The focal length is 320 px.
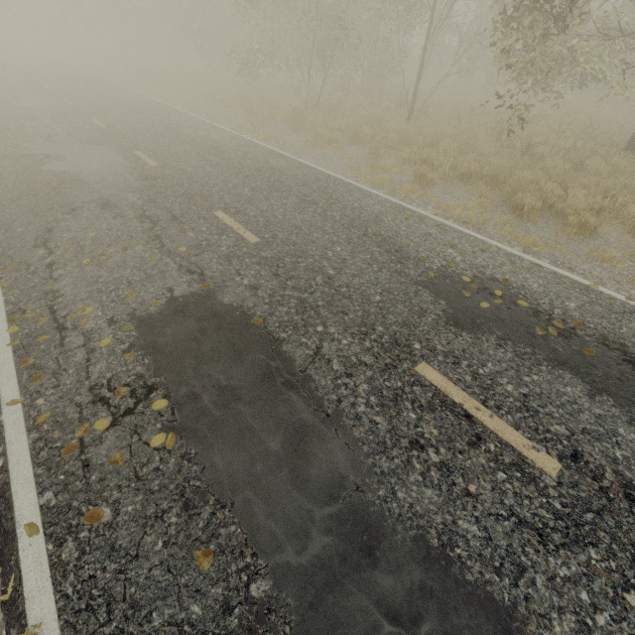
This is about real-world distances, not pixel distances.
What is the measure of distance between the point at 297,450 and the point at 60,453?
217 cm

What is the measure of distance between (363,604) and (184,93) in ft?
74.0

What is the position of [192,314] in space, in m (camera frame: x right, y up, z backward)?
(-1.64, 0.05, -4.19)

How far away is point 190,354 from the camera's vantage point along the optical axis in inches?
146

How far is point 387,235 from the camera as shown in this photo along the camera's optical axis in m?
5.91

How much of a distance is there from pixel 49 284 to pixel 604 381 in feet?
24.1

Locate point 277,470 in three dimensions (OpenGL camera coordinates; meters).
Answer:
(-0.35, -1.34, -2.77)

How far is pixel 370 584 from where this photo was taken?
7.27 feet

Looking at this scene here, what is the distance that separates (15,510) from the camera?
2.59 metres

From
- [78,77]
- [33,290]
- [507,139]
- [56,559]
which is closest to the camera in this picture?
[56,559]

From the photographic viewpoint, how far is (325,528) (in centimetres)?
246

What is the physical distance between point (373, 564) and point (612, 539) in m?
1.85

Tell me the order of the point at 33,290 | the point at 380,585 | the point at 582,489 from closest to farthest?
1. the point at 380,585
2. the point at 582,489
3. the point at 33,290

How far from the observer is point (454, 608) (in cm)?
212

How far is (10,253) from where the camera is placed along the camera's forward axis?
5312 mm

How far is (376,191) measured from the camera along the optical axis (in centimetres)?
766

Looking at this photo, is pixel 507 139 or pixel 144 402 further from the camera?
pixel 507 139

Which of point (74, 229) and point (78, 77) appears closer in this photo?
point (74, 229)

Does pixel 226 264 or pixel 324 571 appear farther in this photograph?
pixel 226 264

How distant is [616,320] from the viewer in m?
4.36

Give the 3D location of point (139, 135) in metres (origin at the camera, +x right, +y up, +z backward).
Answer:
(-5.83, 5.96, -10.39)

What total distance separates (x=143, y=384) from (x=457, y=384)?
133 inches
